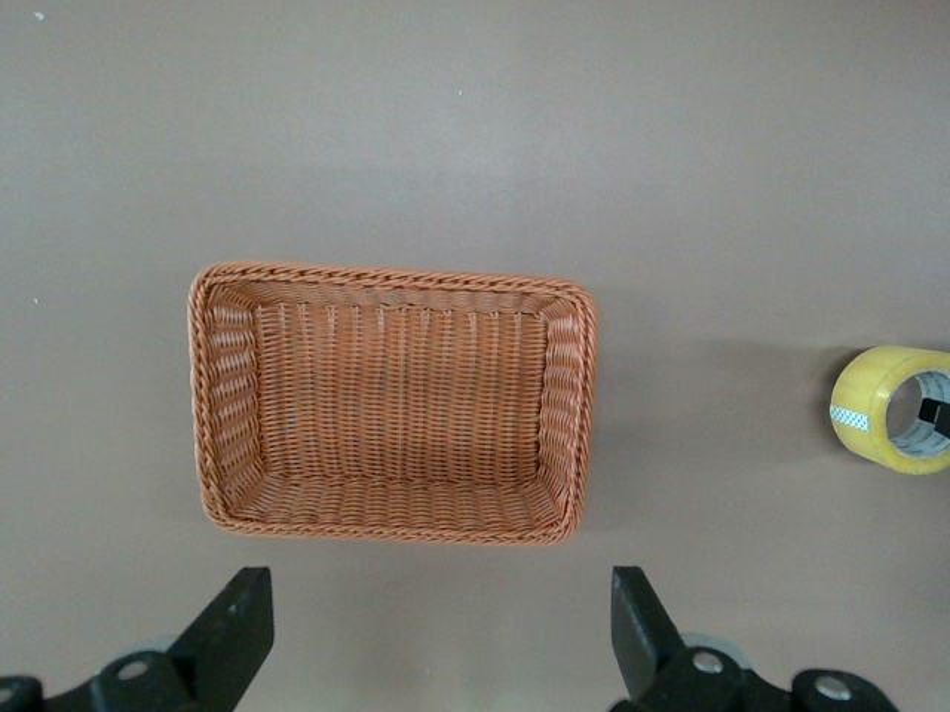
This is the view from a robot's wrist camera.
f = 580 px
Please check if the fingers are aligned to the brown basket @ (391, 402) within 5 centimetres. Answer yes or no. no
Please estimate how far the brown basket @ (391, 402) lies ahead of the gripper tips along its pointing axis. roughly 0.382 metres
